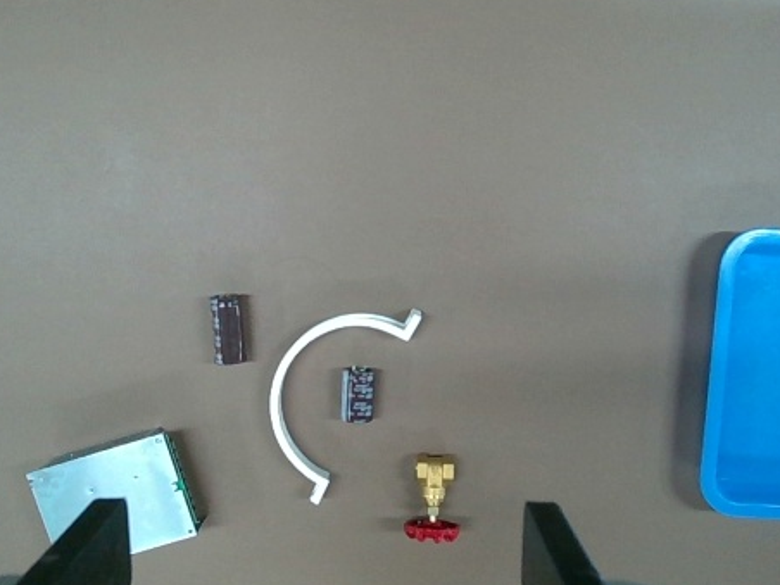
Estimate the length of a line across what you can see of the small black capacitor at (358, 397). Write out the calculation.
Real span: about 5.0 cm
Edge pixels: (358, 366), (358, 421)
Span in the image = 421 - 366 = 55 px
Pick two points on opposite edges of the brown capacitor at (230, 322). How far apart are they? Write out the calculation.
Real span: about 6.2 cm
Edge pixels: (228, 293), (233, 362)
Span in the image = sqrt((233 - 228)^2 + (362 - 293)^2) = 69 px
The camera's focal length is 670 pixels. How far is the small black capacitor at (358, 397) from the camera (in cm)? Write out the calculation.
Distance = focal length * real span / span in the image = 670 * 5.0 / 55 = 60.9 cm
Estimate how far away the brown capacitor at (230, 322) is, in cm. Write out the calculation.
Distance = focal length * real span / span in the image = 670 * 6.2 / 69 = 60.2 cm
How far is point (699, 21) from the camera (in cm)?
60.4
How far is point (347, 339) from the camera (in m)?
0.623
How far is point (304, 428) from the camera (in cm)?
63.0
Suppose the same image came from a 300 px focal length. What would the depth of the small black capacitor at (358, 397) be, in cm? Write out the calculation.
Distance = focal length * real span / span in the image = 300 * 5.0 / 55 = 27.3 cm
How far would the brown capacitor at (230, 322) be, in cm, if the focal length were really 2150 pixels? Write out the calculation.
Distance = focal length * real span / span in the image = 2150 * 6.2 / 69 = 193.2 cm
